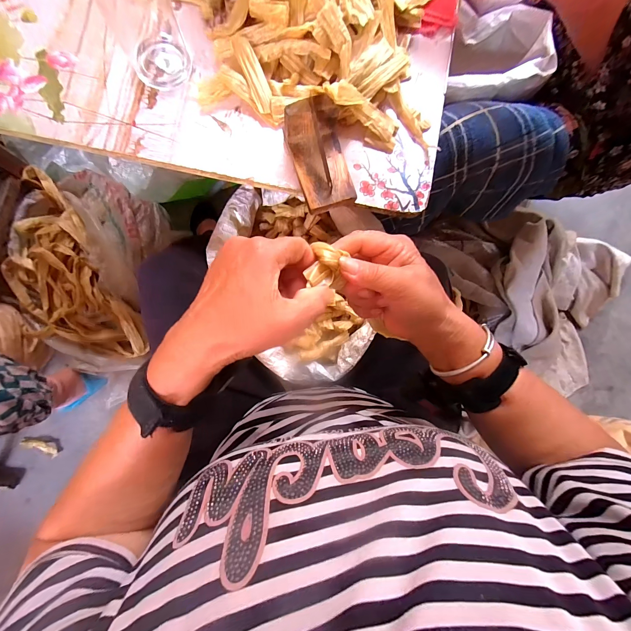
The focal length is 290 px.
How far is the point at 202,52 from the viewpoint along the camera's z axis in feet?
1.21

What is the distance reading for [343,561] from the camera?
14.7 cm

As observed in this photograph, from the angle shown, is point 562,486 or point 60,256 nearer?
point 562,486

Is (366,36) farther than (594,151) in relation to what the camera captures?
No

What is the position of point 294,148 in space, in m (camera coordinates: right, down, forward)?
(-0.025, -0.202, 0.349)

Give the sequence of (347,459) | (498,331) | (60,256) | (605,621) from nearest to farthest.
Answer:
(605,621) < (347,459) < (60,256) < (498,331)

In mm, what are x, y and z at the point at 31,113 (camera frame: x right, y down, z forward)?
(-339, -241, 343)

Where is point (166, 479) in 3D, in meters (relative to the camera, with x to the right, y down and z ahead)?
(-0.126, 0.139, 0.245)

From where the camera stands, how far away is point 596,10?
0.32m

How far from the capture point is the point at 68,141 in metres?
0.35

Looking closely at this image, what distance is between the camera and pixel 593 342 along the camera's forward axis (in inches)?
32.76

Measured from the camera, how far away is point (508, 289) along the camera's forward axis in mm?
693

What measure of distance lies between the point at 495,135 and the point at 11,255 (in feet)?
3.13

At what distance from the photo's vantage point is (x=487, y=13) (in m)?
0.54

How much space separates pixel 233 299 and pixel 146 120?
1.062ft

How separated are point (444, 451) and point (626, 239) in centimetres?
114.0

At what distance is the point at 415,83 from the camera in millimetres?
396

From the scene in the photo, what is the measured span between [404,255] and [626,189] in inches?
43.06

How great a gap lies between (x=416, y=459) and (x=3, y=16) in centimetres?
65.9

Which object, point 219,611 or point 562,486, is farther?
point 562,486

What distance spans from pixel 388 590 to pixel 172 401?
6.38 inches

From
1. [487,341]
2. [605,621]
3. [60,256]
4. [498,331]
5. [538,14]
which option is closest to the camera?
[605,621]

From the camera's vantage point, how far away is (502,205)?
1.857 ft
